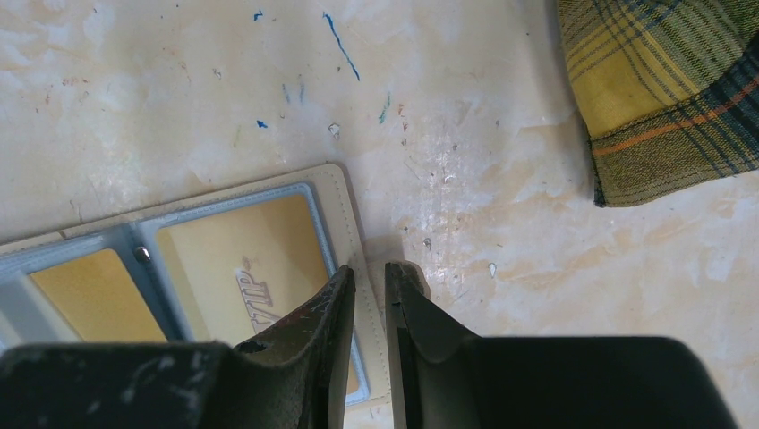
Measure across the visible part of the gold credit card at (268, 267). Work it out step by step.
Real span ≈ 5.7 cm
Edges: (176, 292), (321, 253)
Span in the image = sqrt((321 - 176)^2 + (292 - 253)^2) = 150 px
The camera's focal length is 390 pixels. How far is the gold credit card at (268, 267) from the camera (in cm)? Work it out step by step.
Distance from the camera = focal length * real span / span in the image = 390 * 5.7 / 150 = 14.8 cm
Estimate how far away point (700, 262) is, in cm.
16.9
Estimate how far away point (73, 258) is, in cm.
13.7
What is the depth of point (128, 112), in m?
0.132
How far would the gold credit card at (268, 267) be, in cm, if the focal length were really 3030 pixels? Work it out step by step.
Distance from the camera = focal length * real span / span in the image = 3030 * 5.7 / 150 = 115.1 cm
